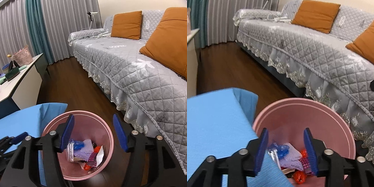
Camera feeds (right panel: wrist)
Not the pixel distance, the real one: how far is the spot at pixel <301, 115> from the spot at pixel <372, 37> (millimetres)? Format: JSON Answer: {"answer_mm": 476}
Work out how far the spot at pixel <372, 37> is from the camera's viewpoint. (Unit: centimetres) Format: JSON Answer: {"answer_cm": 32.6}
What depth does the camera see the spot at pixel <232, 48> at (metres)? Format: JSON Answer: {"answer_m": 1.466}
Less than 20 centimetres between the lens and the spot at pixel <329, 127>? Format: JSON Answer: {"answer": false}
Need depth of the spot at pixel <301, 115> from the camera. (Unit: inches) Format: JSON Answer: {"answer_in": 13.3}
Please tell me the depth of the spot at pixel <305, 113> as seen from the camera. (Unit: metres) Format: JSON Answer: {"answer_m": 0.333}
